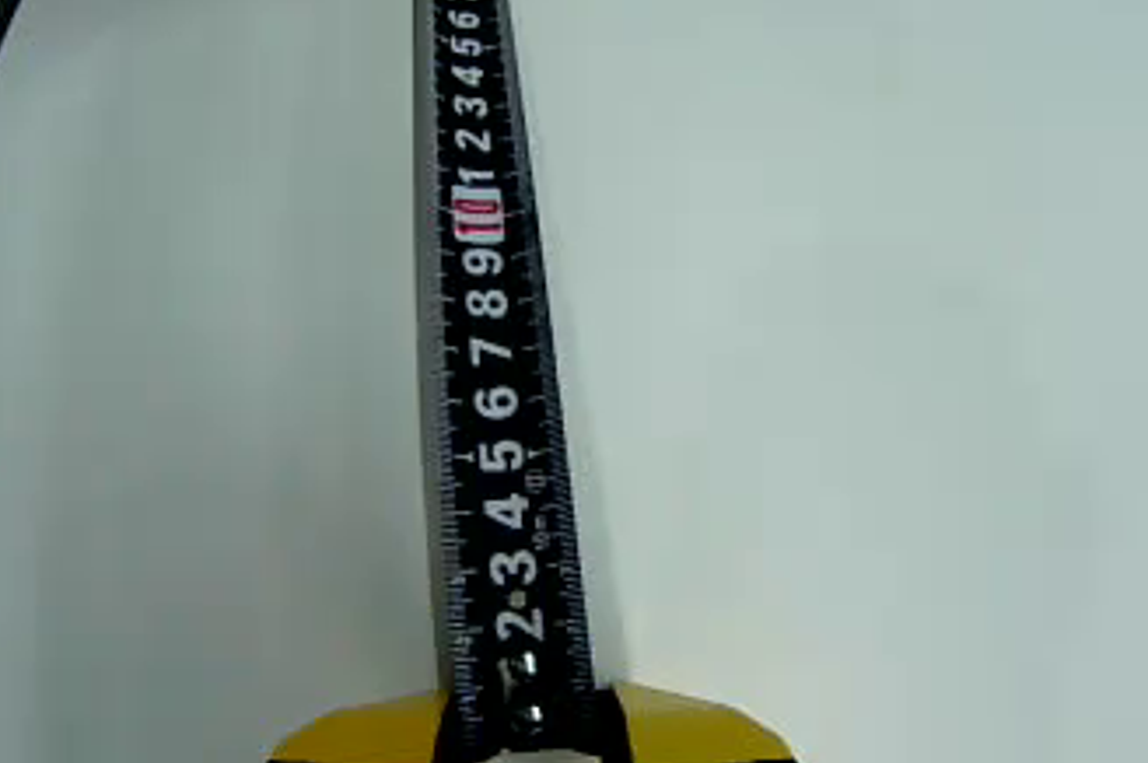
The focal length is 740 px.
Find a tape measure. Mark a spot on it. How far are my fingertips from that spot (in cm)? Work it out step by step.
Where the fingertips would meet: pixel (531, 685), depth ≈ 12.5 cm
Tape measure: pixel (509, 572), depth ≈ 11.5 cm
Ahead = object depth - fingertip depth = 11.5 - 12.5 = -1.0 cm
Right of the fingertips ≈ -0.4 cm
Down from the fingertips ≈ -2.5 cm
Straight-line distance = sqrt(ahead^2 + right^2 + down^2) = sqrt((-1.0)^2 + (-0.4)^2 + (-2.5)^2) = 2.7 cm
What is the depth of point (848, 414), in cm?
14.0
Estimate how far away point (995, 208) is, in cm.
15.5
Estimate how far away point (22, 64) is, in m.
0.198
